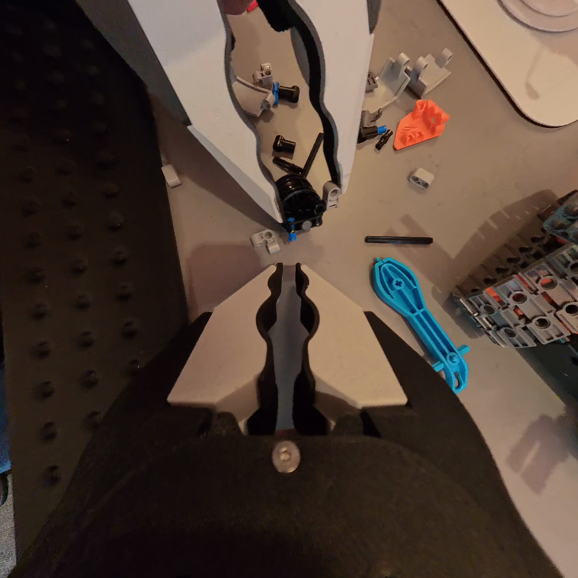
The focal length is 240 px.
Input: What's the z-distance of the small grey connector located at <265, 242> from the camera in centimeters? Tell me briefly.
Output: The depth is 16.7 cm.
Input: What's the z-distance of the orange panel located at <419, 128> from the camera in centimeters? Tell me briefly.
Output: The depth is 18.4 cm.
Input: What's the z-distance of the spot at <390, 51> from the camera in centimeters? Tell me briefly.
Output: The depth is 20.1 cm.
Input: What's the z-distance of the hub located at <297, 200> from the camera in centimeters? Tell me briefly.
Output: The depth is 14.4 cm.
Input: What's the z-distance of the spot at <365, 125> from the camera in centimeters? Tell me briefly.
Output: The depth is 18.1 cm.
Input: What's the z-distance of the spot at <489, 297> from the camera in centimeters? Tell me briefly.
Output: The depth is 13.1 cm.
